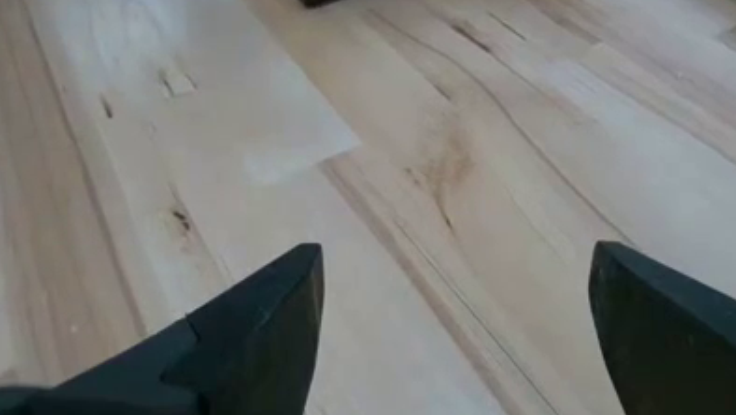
Input: whether the spot at (396,111) is farther from the viewer than the spot at (396,25)
Answer in JSON.
Output: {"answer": false}
Input: Let me know the depth of the spot at (385,17). I need it in cm. Roughly is fine. Answer in JSON.
Output: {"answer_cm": 30}
Input: Out of the desk at (79,70) and the spot at (684,371), which is closer in? Answer in JSON.
Output: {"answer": "spot at (684,371)"}
Input: For this image, is the spot at (718,103) less than 30 cm away from the camera? Answer in JSON.
Output: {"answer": true}
Input: Let me know the depth of the spot at (40,270). I need it in cm. Roughly is fine. Answer in JSON.
Output: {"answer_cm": 21}
Input: Give the depth of the spot at (404,152) relative to the camera. I need it in cm. Roughly is fine. Answer in JSON.
Output: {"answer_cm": 24}
